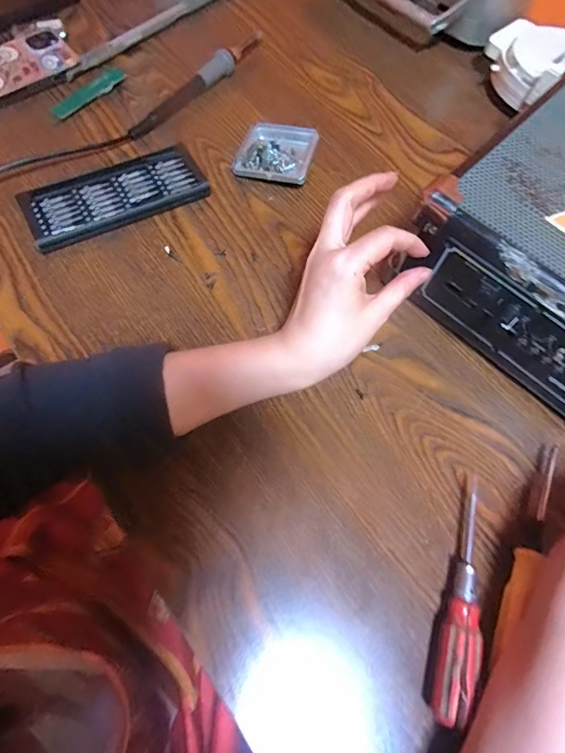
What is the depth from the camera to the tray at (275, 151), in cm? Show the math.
Opposite edges: (239, 148), (312, 158)
Actual span parallel to the image plane ~ 7.3 cm
Span in pixels = sqrt((312 - 239)**2 + (158 - 148)**2) = 74 px
Focal length ~ 420 px
Depth = focal length * actual span / span in pixels = 420 * 7.3 / 74 = 41.4 cm
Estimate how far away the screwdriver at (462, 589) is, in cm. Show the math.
Opposite edges: (475, 478), (442, 727)
Actual span parallel to the image plane ~ 15.8 cm
Span in pixels = sqrt((475 - 442)**2 + (727 - 478)**2) = 251 px
Depth = focal length * actual span / span in pixels = 420 * 15.8 / 251 = 26.4 cm
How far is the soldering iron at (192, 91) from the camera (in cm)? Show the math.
Opposite edges: (136, 139), (256, 33)
Actual span parallel to the image plane ~ 16.5 cm
Span in pixels = sqrt((256 - 136)**2 + (139 - 33)**2) = 160 px
Depth = focal length * actual span / span in pixels = 420 * 16.5 / 160 = 43.3 cm
